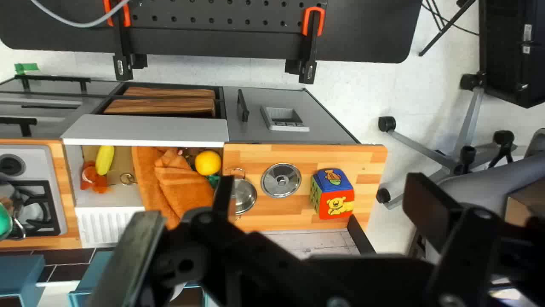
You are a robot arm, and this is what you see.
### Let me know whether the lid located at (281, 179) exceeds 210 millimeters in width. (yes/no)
No

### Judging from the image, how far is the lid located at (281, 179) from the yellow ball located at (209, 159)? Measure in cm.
Around 17.1 centimeters

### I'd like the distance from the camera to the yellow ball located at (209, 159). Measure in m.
Around 0.709 meters

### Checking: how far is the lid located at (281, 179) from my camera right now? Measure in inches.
Around 28.4 inches

